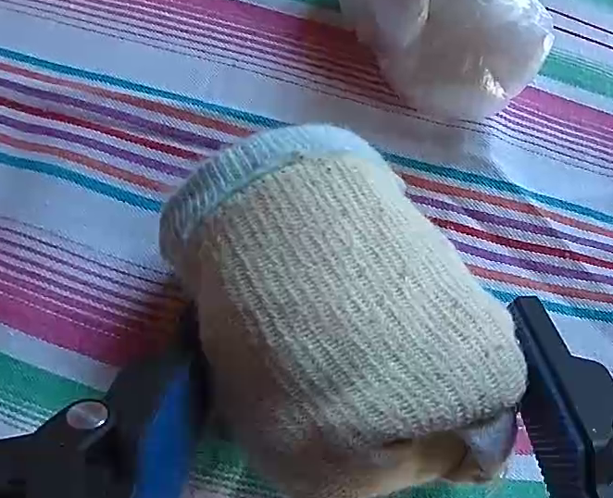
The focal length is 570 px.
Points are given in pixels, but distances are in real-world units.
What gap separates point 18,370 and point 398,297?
8.8 cm

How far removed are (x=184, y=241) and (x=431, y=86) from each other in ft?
0.26

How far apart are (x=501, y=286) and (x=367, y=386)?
0.07 meters

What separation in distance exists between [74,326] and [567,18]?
18.5 cm

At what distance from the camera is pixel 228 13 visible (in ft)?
0.52

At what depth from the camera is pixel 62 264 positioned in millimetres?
129

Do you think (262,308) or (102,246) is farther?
(102,246)

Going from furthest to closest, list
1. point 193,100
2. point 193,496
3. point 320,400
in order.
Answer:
point 193,100 > point 193,496 > point 320,400

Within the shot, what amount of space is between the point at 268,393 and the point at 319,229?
1.21 inches

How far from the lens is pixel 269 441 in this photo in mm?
97

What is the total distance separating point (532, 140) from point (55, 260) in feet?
0.45

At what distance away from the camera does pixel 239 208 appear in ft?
0.34

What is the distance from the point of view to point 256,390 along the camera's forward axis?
0.10 meters

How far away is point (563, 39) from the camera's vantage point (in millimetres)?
173

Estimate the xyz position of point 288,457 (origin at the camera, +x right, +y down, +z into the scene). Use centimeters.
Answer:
(-0.4, 3.7, 9.6)

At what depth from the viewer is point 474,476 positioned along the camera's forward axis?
0.328 feet

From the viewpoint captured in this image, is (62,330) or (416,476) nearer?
(416,476)

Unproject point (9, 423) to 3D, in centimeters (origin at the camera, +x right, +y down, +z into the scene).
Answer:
(-6.8, 4.2, 11.5)

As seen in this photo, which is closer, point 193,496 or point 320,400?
point 320,400

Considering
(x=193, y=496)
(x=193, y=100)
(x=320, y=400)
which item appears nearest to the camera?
(x=320, y=400)

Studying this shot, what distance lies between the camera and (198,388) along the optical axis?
10.7 centimetres

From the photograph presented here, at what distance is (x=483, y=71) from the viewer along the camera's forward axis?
0.453 feet

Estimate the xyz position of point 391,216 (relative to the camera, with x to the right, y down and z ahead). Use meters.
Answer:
(0.016, -0.006, 0.106)
